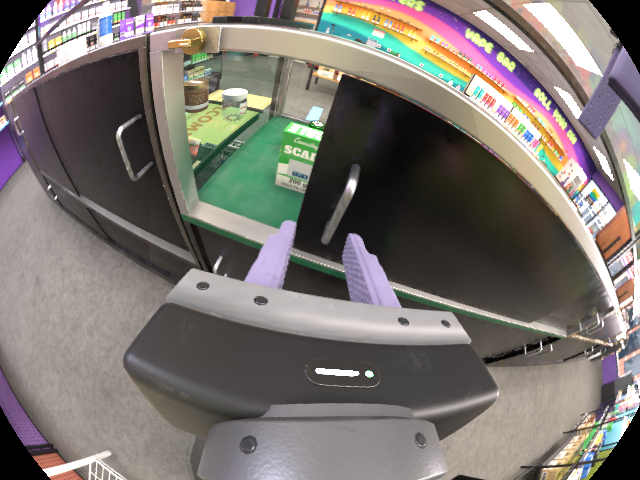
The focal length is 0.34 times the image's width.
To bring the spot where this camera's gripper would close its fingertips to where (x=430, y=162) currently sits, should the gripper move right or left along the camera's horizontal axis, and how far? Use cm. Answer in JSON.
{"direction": "right", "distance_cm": 11.3}

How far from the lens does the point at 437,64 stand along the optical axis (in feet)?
10.871

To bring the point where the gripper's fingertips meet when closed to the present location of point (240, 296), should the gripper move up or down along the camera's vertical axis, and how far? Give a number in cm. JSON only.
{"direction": "down", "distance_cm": 1.8}

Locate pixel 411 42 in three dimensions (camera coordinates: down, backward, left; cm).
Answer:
(-440.3, -310.2, -204.0)

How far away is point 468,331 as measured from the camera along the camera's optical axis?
55.7cm

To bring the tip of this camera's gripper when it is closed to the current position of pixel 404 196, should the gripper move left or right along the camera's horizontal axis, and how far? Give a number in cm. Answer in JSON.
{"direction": "right", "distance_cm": 9.8}

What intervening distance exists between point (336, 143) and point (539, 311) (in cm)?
67.9

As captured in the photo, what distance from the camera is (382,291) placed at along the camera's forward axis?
4.19 inches

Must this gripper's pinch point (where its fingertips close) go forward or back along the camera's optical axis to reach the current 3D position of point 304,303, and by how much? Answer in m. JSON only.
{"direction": "back", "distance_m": 0.115}

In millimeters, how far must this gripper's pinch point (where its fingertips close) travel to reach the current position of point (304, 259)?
192

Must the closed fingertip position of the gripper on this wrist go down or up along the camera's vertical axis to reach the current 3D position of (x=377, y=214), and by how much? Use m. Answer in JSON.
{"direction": "up", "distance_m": 0.033}

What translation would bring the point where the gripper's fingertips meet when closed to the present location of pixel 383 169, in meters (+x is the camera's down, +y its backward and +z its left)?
(-0.075, -0.030, -0.068)

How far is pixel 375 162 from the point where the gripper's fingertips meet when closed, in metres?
0.103

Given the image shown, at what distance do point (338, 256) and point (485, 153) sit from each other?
0.873 ft

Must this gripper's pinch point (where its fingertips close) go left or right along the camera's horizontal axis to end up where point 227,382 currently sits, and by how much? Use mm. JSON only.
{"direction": "left", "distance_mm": 20}

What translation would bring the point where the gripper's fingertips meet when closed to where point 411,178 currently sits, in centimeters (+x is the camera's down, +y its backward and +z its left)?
(-6.7, -2.9, -9.9)

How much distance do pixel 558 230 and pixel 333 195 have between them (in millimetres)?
352

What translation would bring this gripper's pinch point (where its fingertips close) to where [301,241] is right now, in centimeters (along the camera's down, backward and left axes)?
(0.2, -16.6, 3.0)

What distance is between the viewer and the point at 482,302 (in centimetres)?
37.6

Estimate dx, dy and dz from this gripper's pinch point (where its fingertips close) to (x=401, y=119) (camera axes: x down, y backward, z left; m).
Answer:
(-0.111, 0.017, -0.075)
